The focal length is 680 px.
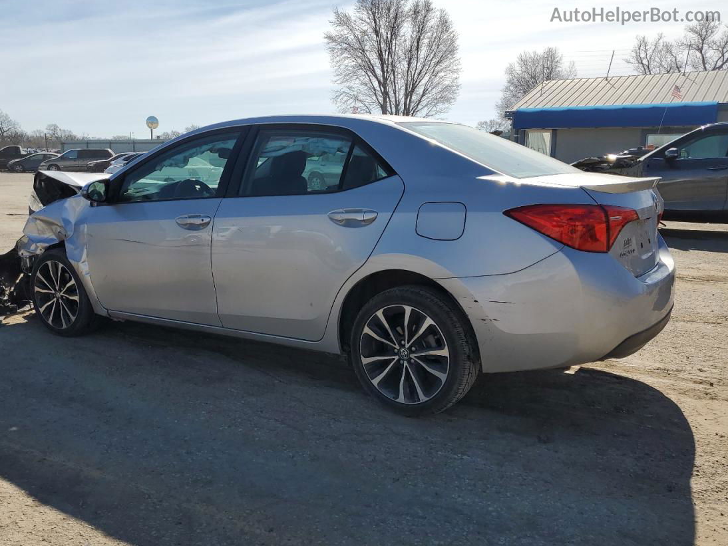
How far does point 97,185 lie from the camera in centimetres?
487

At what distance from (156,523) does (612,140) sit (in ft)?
94.6

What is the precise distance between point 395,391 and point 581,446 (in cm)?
101

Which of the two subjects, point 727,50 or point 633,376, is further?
point 727,50

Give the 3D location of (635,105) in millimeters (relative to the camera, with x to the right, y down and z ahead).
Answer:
(10630, -6579, 27358)

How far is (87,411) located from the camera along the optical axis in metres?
3.88

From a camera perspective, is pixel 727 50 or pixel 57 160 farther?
pixel 727 50

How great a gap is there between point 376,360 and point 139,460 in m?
1.36

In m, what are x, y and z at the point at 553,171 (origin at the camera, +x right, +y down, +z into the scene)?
(1.09, -0.58, 3.99)

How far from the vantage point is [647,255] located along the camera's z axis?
374 centimetres

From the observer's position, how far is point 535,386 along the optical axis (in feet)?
14.0

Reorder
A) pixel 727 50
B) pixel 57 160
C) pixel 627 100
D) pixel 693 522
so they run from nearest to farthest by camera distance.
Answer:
pixel 693 522, pixel 627 100, pixel 57 160, pixel 727 50

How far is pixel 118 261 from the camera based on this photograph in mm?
4821

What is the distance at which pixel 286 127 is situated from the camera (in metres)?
4.30

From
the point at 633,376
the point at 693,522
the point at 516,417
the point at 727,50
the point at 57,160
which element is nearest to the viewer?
the point at 693,522

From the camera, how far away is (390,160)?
12.5ft

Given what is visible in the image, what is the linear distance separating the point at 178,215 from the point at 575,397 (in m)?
2.76

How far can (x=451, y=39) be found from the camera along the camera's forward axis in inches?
2169

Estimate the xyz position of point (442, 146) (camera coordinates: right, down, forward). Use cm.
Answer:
(43, -70, 381)

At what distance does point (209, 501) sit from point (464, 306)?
1.54 meters

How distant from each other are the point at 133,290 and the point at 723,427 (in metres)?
3.77

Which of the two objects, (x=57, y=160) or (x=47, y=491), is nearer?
(x=47, y=491)

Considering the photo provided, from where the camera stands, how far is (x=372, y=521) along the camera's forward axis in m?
2.79
